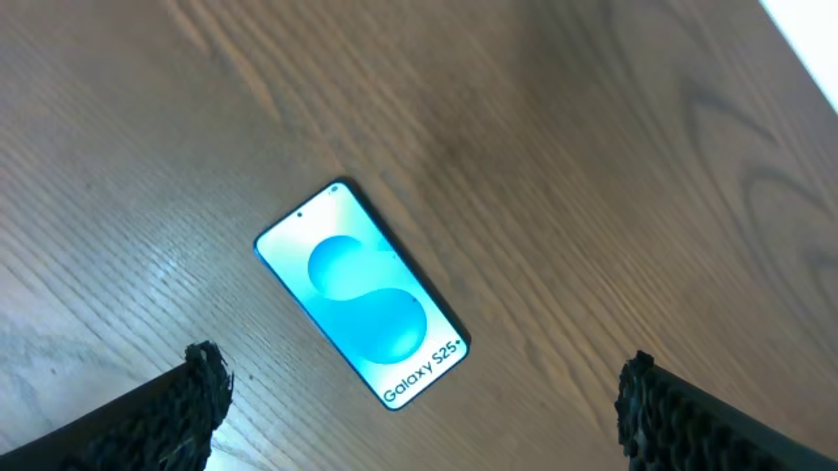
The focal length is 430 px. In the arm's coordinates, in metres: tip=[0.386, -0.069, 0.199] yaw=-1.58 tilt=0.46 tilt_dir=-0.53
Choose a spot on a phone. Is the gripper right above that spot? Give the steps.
Phone: pixel (333, 253)
Where the gripper would land: (351, 266)
Gap right in the picture ≈ -0.011 m
Gap up in the picture ≈ 0.009 m
Picture right, in the arm's axes = (cos(yaw), sin(yaw)) = (cos(-1.58), sin(-1.58)) = (-0.009, -1.000)
Picture up, in the arm's axes = (-sin(yaw), cos(yaw)) = (1.000, -0.009)
Move = gap right × picture right + gap up × picture up = -0.011 × (-0.009, -1.000) + 0.009 × (1.000, -0.009) = (0.009, 0.011) m
Goal = tip + move = (0.386, -0.069) + (0.009, 0.011) = (0.395, -0.058) m
Length of the move = √(0.009² + 0.011²) = 0.014 m
Lined up (within 0.02 m)? 0.014 < 0.02, so yes
